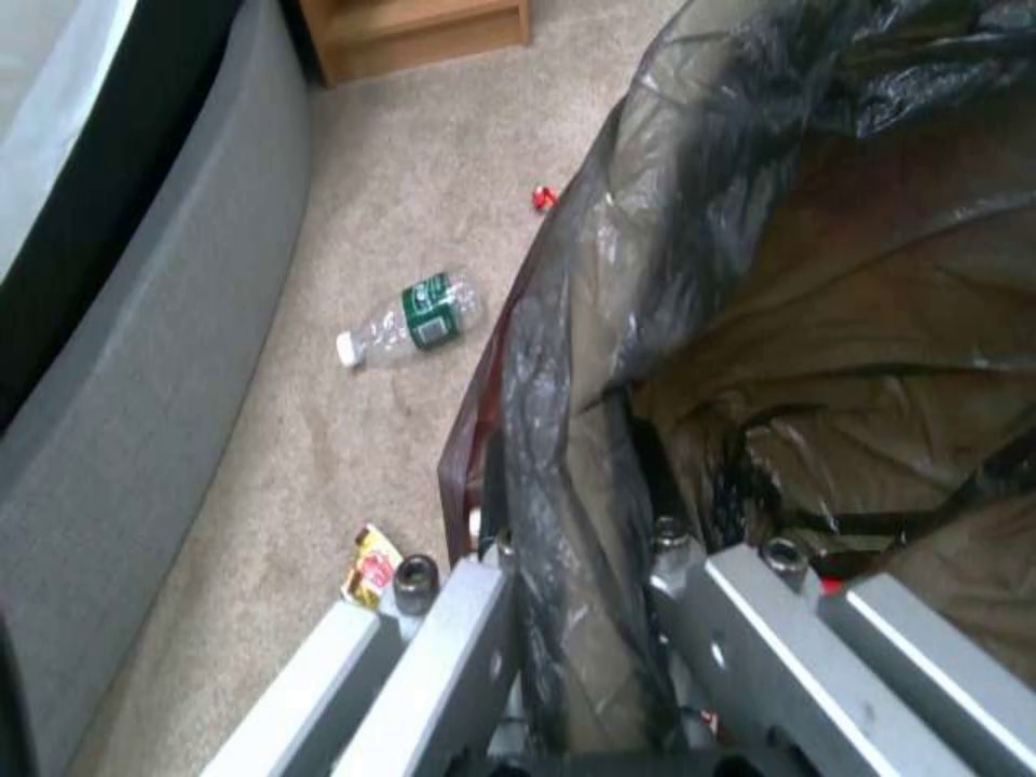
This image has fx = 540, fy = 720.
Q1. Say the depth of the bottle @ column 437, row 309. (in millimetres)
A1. 671 mm, roughly.

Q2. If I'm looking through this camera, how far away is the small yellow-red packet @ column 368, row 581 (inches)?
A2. It's 21.5 in away.

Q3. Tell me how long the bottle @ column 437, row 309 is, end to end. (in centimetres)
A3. 18.8 cm or so.

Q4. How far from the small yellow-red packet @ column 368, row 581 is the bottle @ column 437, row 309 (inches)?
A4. Roughly 10.2 in.

